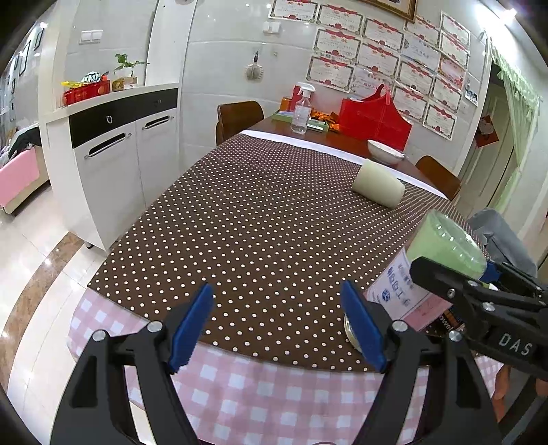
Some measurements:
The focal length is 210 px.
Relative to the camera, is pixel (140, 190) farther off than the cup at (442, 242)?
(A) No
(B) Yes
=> (B)
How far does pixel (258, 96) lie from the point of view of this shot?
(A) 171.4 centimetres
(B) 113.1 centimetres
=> (B)
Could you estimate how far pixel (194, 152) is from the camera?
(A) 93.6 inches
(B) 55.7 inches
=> (B)
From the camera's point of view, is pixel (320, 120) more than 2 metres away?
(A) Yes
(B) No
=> (B)
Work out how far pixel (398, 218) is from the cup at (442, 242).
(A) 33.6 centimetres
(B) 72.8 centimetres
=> (A)
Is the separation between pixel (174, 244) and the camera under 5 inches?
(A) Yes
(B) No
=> (B)
